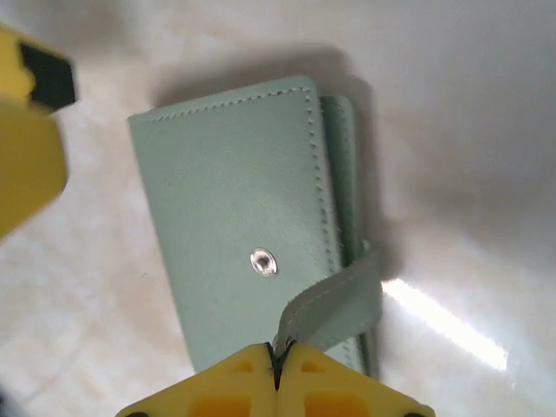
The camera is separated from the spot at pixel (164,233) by 0.145m.
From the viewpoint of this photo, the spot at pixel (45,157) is 0.072m away.
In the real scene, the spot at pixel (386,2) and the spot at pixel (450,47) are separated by 0.020m, point to point.
